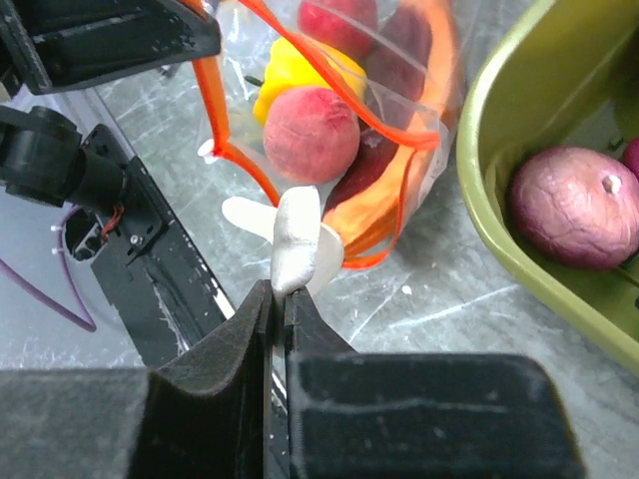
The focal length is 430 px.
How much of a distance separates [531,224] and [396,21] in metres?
0.23

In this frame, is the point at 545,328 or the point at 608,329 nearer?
the point at 608,329

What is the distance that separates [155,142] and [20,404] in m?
0.52

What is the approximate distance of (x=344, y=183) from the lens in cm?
31.8

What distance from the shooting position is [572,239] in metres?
0.24

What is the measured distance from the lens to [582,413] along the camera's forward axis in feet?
0.94

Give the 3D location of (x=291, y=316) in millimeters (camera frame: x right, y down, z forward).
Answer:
(-7, 19, 108)

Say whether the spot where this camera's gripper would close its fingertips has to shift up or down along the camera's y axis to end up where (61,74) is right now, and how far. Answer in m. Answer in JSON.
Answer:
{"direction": "up", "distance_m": 0.092}

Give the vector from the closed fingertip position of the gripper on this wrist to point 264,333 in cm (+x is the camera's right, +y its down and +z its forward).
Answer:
(0.0, 0.3, -5.4)

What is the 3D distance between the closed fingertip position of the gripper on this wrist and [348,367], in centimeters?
11.6

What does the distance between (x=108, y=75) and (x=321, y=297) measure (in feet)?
0.80

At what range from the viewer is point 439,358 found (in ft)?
0.11

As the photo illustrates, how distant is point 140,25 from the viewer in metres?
0.19

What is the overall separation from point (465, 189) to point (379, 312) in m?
0.19

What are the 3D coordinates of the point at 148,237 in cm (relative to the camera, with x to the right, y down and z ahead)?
(-18.8, -0.3, 46.7)

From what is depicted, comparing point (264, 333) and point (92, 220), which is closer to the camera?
point (264, 333)

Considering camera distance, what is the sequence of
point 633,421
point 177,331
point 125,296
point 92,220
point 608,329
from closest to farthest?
point 608,329
point 633,421
point 177,331
point 125,296
point 92,220

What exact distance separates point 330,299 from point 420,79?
0.637 ft

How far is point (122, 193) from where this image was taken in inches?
19.42

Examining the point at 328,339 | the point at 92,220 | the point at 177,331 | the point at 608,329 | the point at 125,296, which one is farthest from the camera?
the point at 92,220

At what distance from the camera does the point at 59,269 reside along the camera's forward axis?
1.727 feet

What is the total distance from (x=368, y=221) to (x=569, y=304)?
5.82 inches

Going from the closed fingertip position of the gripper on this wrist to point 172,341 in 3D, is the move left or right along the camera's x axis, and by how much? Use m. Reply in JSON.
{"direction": "left", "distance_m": 0.136}

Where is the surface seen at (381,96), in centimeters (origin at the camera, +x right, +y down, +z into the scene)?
(4.9, -11.5, 34.8)

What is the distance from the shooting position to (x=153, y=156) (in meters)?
0.50

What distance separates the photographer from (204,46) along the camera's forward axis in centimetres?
20.3
